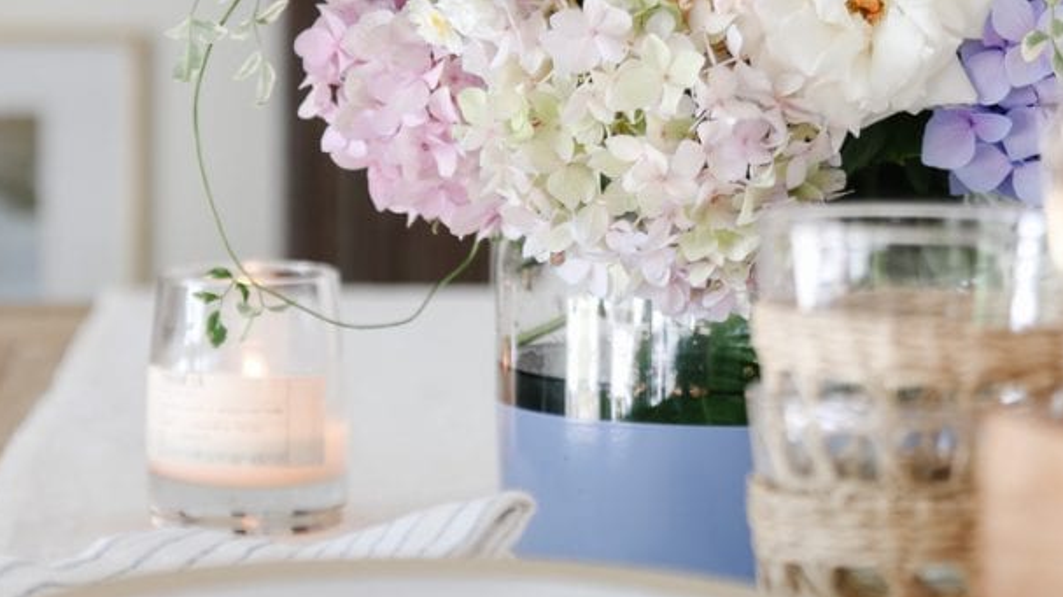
Which has the lower depth value, the glass vase at pixel (622, 424) or pixel (950, 282)? Reply in plain English. Pixel (950, 282) is nearer.
Identify whichever of pixel (561, 328) and pixel (969, 258) lies farther from the camera. Reply in plain English. My answer is pixel (561, 328).
Along the viewing direction, how far away is the white hydrangea at pixel (624, 116)? Reply in plain English. Close to 4.6 ft.
Pixel (692, 382) is how far from the camera? Reply in plain English. It's 4.8 ft away.
Can you estimate how far the glass vase at pixel (622, 424) is from pixel (692, 382)? Reply in plain English. The distance is about 0.1 ft.
